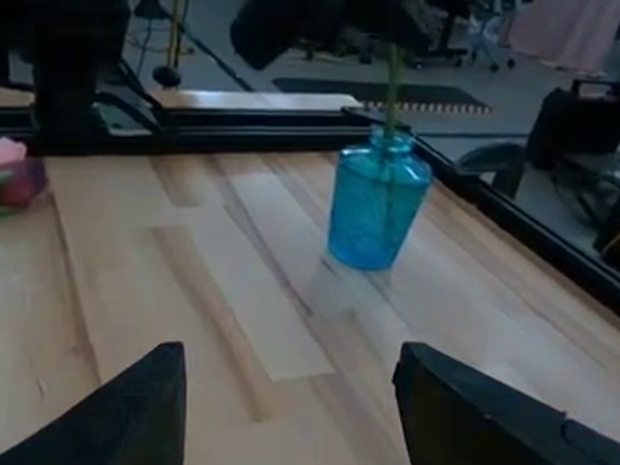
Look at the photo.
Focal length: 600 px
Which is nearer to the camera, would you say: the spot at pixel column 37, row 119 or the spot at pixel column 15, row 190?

The spot at pixel column 15, row 190

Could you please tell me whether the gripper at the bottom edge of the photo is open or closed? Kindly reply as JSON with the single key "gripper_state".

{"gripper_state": "open"}

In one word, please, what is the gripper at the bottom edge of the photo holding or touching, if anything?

Nothing

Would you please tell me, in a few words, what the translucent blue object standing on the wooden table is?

A blue glass vase

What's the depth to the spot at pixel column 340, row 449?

12.0 inches

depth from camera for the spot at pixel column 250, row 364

13.5 inches

